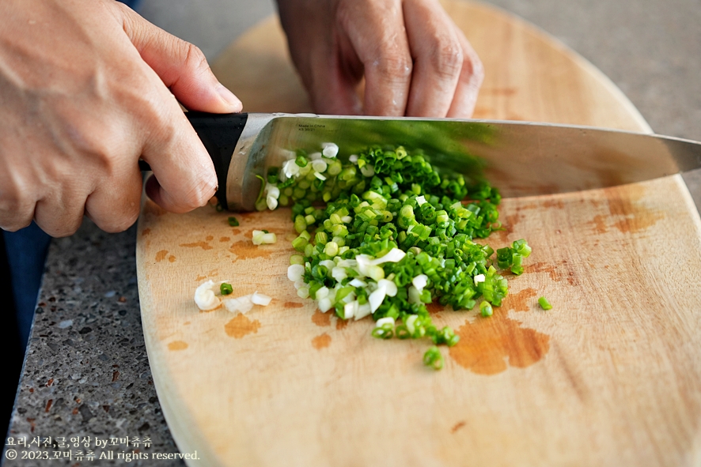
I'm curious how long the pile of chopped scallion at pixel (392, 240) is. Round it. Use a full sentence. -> At full length, the pile of chopped scallion at pixel (392, 240) measures close to 12 centimetres.
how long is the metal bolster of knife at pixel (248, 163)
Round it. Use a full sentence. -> The actual length of the metal bolster of knife at pixel (248, 163) is close to 5 centimetres.
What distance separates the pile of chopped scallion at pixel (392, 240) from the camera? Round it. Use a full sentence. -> The pile of chopped scallion at pixel (392, 240) appears at a camera distance of 36 centimetres.
